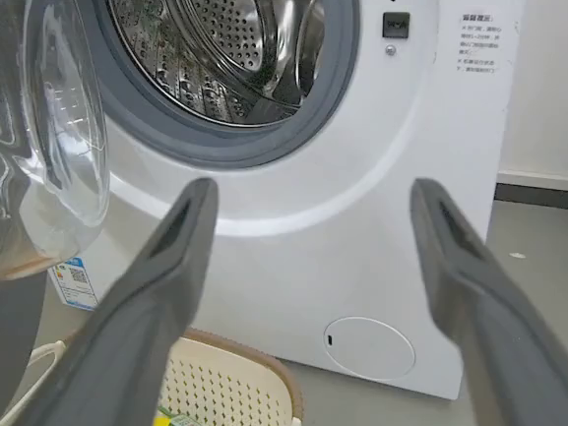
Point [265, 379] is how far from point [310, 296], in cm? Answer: 10.5 cm
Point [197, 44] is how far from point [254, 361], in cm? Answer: 57.3 cm
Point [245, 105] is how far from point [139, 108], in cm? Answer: 31.7 cm
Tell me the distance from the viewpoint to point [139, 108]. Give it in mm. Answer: 562 mm
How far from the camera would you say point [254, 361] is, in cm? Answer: 53.3 cm
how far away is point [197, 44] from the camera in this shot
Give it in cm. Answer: 85.1 cm
